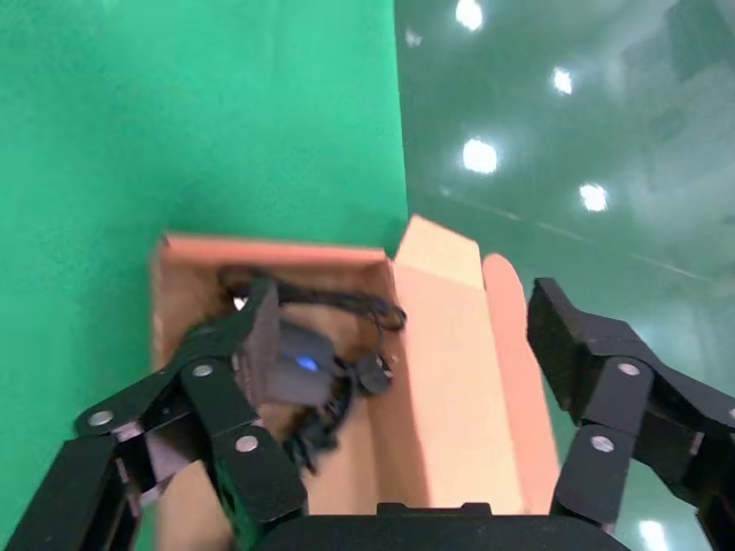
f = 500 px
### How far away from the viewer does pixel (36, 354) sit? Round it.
Seen from the camera, pixel (36, 354) lies at a depth of 30 cm.

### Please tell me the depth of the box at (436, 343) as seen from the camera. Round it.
The estimated depth of the box at (436, 343) from the camera is 44 cm.

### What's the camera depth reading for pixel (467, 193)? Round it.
The camera sees pixel (467, 193) at a depth of 145 cm.

